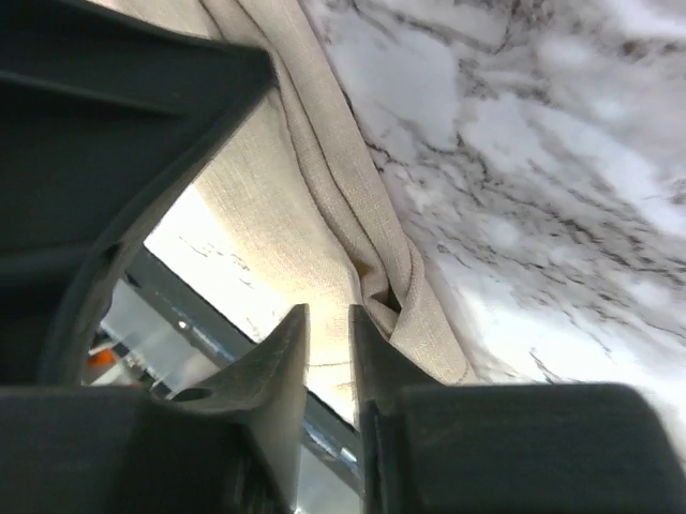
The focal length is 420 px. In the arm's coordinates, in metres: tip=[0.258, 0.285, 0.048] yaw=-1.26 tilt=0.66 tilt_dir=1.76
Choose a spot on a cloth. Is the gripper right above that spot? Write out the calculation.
Cloth: at (294, 190)
Going straight down, the gripper lands at: (367, 274)
Error right in the picture ~ -0.032 m
Error up in the picture ~ 0.028 m
Picture right, in the arm's axes = (cos(yaw), sin(yaw)) = (cos(-1.26), sin(-1.26)) = (0.306, -0.952)
Picture up, in the arm's axes = (-sin(yaw), cos(yaw)) = (0.952, 0.306)
Move = error right * picture right + error up * picture up = -0.032 * (0.306, -0.952) + 0.028 * (0.952, 0.306) = (0.017, 0.039) m
Goal = tip + move = (0.258, 0.285) + (0.017, 0.039) = (0.275, 0.324) m
Length of the move = sqrt(0.017**2 + 0.039**2) = 0.043 m
Lined up (within 0.02 m)? 0.043 >= 0.02, so no
